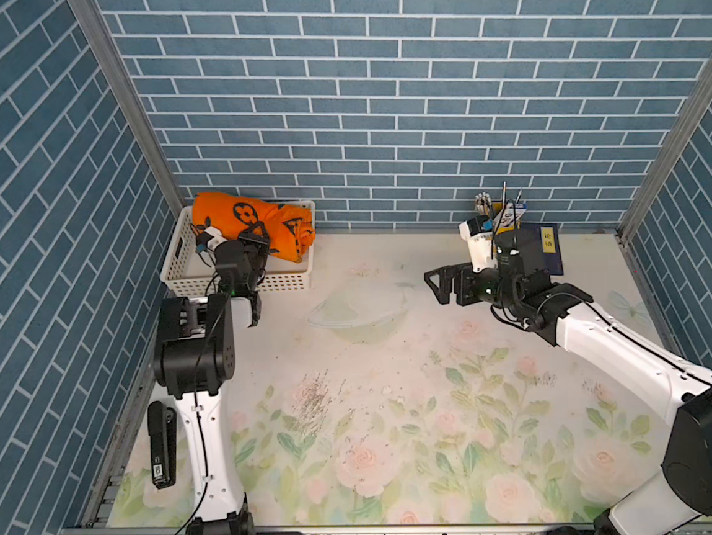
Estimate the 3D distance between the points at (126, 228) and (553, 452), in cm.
97.9
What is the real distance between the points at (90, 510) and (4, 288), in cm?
45.4
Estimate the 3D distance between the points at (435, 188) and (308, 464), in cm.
70.2
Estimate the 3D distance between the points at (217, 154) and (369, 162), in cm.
36.0
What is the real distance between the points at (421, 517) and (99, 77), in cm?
102.0
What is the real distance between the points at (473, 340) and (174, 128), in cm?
82.3
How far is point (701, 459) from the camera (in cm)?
44.9
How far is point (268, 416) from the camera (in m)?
0.910
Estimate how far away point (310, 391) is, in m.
0.941
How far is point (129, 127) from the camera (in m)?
0.987
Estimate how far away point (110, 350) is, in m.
0.910
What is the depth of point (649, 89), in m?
0.963
